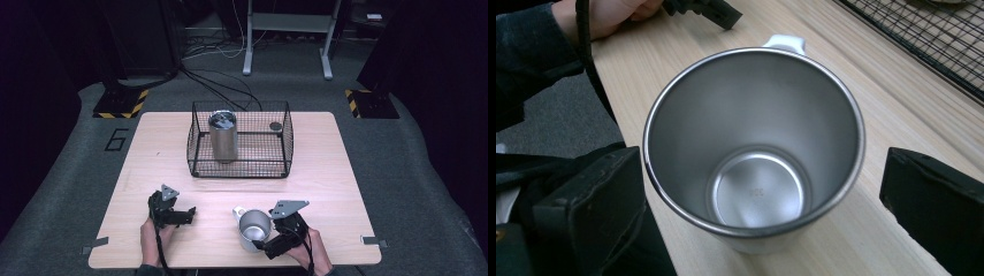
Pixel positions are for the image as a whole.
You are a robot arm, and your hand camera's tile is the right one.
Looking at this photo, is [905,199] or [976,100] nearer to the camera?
[905,199]

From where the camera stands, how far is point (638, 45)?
29.3 centimetres

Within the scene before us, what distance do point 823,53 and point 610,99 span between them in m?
0.223

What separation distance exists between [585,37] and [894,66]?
1.046 feet

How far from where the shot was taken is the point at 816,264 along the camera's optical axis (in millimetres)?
164

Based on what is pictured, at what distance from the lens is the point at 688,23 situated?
0.304m

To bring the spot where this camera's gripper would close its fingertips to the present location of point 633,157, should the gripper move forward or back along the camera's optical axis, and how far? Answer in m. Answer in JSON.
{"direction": "back", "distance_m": 0.034}

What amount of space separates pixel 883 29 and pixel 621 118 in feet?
0.927

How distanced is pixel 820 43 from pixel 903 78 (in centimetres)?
8.6

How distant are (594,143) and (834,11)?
3.485 ft

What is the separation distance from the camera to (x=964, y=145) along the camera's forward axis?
0.636 ft

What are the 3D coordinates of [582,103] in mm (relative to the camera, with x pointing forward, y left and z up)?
(1159, 730, 157)

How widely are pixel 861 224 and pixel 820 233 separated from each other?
0.029m

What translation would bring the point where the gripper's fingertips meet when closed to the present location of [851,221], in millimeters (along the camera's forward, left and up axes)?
(63, -70, -52)

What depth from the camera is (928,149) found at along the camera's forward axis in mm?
196

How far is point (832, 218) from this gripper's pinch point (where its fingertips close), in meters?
0.100

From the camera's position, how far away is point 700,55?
0.896 feet

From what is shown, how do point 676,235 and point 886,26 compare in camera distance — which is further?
point 886,26

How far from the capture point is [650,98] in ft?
0.822

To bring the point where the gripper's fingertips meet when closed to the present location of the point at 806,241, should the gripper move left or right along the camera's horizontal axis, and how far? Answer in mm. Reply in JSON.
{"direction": "right", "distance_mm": 37}

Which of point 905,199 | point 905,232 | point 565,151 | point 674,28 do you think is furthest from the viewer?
point 565,151

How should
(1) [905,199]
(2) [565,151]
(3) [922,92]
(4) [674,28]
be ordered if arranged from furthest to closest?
(2) [565,151] > (4) [674,28] > (3) [922,92] > (1) [905,199]

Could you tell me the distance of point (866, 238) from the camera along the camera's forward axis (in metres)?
0.169

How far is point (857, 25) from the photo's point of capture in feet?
0.894

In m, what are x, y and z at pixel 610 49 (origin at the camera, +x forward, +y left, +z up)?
(0.294, 0.152, 0.104)

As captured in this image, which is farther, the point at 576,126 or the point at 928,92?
the point at 576,126

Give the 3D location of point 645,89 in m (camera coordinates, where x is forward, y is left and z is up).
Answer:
(0.257, 0.097, 0.049)
